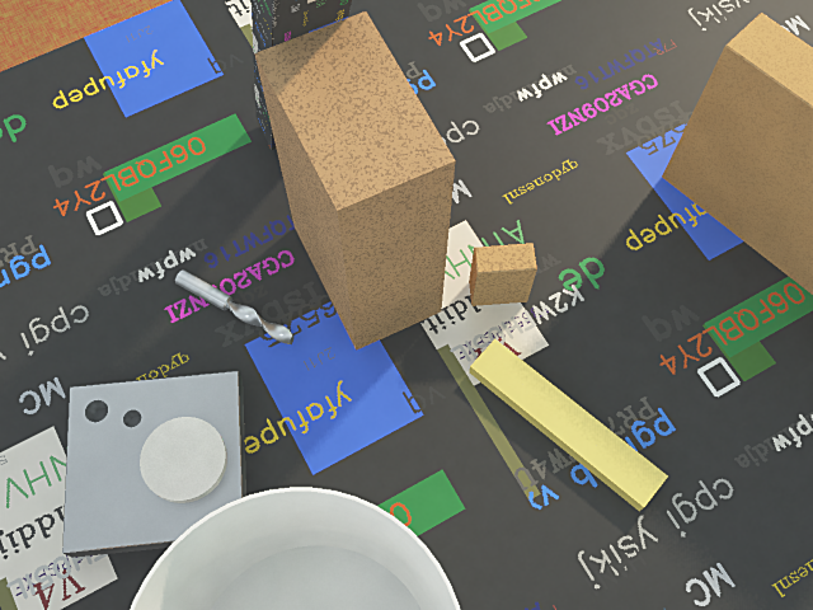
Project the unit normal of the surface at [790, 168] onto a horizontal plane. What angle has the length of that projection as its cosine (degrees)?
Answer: roughly 0 degrees
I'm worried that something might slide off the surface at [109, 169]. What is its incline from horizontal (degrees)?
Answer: roughly 0 degrees
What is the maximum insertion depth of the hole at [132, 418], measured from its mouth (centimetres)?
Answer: roughly 1.2cm
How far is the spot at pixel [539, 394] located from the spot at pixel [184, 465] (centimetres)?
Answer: roughly 21.3cm
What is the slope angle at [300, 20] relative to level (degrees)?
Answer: roughly 71 degrees
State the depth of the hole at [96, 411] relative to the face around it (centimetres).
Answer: roughly 1.6cm
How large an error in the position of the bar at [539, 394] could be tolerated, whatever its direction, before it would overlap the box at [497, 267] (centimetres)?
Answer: roughly 2.8cm
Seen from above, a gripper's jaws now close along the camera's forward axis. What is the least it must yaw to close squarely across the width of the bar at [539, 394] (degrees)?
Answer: roughly 41 degrees
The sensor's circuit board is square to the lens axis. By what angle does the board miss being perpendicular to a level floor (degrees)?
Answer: roughly 66 degrees
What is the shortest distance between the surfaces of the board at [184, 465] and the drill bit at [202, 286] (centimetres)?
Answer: roughly 3.2cm
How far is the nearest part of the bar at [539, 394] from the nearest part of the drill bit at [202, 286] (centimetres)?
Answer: roughly 11.2cm
